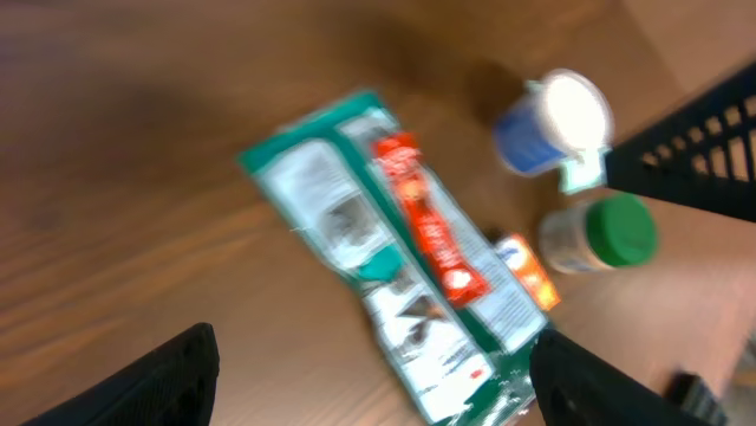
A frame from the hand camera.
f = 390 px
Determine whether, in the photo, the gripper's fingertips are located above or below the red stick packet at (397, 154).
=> The gripper's fingertips appear below the red stick packet at (397, 154) in the photo.
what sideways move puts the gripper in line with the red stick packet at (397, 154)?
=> The off-center distance of the red stick packet at (397, 154) from the gripper centerline is 1.4 cm right.
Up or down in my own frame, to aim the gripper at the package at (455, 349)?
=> For pointing at the package at (455, 349), the required vertical shift in the gripper's frame is down.
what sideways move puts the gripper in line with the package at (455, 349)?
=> The off-center distance of the package at (455, 349) from the gripper centerline is 5.7 cm right.
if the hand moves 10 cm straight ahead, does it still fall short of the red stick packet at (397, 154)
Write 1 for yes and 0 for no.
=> 1
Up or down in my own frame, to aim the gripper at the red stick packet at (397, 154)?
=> In the gripper's own frame, pointing straight at the red stick packet at (397, 154) requires the gripper to move down.
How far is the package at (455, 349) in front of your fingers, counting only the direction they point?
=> The fingertips would draw level with the package at (455, 349) after a forward move of 14.6 cm.
